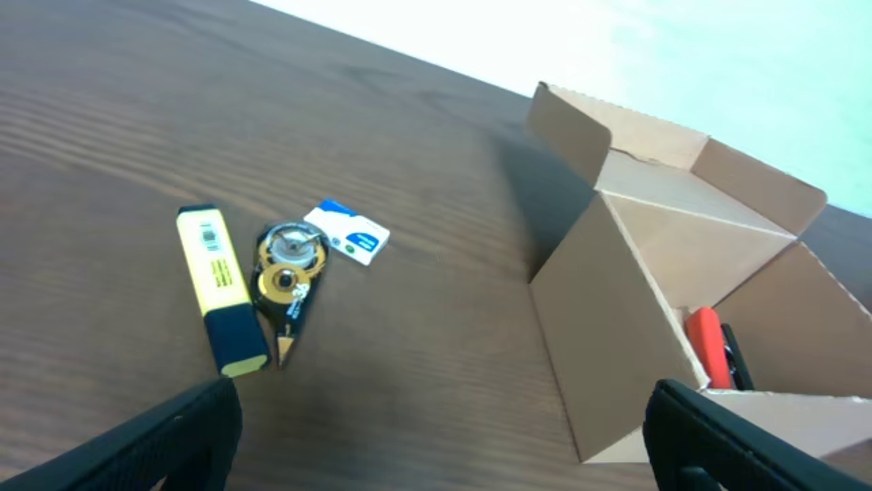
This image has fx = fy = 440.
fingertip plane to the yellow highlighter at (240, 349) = 10.6 centimeters
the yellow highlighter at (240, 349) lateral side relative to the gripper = left
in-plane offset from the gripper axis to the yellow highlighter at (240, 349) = 10.0 centimeters to the left, 7.2 centimeters down
